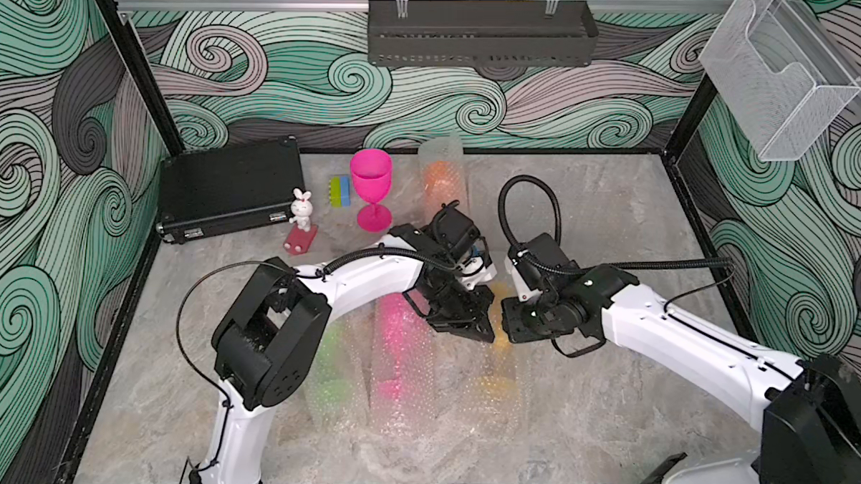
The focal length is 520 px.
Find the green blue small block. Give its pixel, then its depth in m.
(338, 189), 1.164 m
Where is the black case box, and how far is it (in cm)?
(257, 182), 116.0 cm
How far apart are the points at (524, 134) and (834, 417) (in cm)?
85.4
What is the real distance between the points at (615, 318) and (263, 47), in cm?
84.8
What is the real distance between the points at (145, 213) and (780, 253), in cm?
126.0
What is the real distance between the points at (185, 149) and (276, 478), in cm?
79.6
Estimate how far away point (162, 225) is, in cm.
101.6
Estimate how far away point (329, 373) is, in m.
0.80
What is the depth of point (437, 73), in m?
1.10
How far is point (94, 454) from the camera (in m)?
0.81
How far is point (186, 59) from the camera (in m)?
1.09
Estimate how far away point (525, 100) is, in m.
1.18
